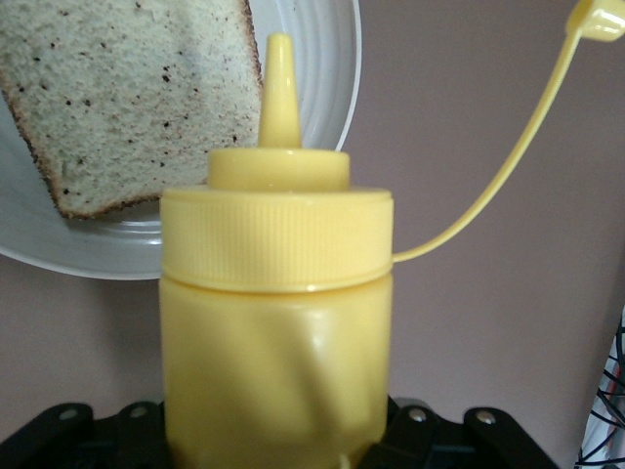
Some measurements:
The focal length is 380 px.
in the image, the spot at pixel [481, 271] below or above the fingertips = above
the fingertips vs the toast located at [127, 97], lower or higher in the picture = lower
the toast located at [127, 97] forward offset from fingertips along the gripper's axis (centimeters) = 1.2
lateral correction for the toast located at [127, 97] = left
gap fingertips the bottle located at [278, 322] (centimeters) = 10.3
